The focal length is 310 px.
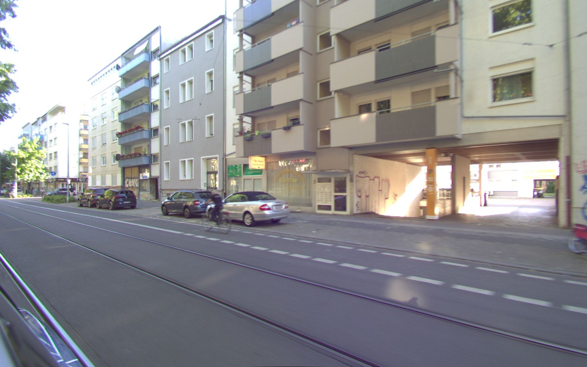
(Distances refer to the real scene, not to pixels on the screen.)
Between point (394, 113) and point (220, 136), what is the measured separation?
1450cm

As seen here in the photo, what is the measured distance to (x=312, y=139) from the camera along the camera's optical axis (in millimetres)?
17658

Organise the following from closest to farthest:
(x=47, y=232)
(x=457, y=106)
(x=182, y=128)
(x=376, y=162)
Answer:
(x=47, y=232)
(x=457, y=106)
(x=376, y=162)
(x=182, y=128)

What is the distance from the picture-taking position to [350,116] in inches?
579

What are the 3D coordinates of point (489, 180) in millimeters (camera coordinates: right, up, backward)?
(29346, 268, -44517)

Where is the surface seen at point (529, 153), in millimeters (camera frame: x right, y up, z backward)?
(13208, 1573, -16738)

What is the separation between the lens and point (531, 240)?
332 inches

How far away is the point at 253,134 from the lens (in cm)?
2147

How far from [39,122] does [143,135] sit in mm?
56704

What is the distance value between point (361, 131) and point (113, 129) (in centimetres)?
3657

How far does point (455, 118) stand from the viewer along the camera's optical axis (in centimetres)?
1174

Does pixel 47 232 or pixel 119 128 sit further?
pixel 119 128

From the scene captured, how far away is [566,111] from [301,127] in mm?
10934

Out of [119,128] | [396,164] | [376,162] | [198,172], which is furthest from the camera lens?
[119,128]

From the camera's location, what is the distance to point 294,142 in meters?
17.1

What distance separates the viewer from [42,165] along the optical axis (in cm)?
5568

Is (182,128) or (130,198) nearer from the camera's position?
(130,198)

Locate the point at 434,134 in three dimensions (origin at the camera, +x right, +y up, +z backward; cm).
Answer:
(586, 187, -1227)

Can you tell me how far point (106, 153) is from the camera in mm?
40966

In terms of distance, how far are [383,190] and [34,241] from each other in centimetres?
1678

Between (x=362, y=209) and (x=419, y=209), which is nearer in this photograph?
(x=362, y=209)

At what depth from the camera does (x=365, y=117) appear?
14.2 metres

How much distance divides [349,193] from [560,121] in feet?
29.2
